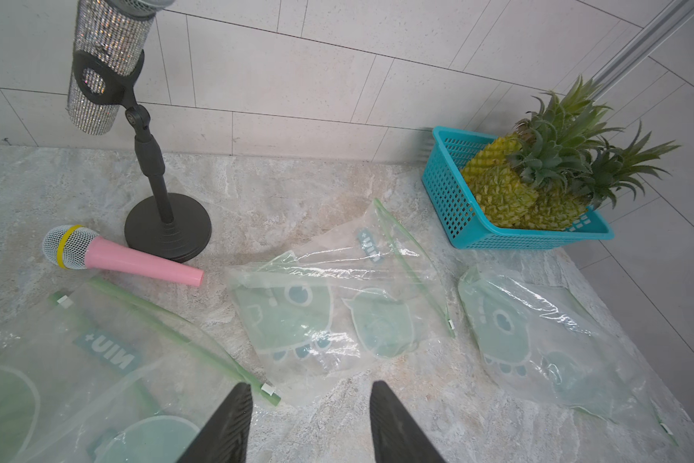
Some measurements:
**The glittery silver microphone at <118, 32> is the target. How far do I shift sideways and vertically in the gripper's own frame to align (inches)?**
Left 5.3 in; up 5.1 in

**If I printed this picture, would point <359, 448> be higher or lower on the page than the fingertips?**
Lower

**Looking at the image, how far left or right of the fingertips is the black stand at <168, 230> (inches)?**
Left 8.0 in

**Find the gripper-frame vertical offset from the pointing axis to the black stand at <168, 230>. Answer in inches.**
Down 2.4 in

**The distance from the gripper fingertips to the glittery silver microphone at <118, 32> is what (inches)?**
9.7 in

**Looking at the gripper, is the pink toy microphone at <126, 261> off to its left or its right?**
Left

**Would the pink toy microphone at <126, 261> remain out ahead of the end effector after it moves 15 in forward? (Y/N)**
N

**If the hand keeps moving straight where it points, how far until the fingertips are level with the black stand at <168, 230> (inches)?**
10.5 in

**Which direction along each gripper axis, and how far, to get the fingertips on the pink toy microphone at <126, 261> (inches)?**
Left 8.9 in; down 2.8 in; forward 8.2 in

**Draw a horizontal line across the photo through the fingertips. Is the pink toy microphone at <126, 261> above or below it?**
Above

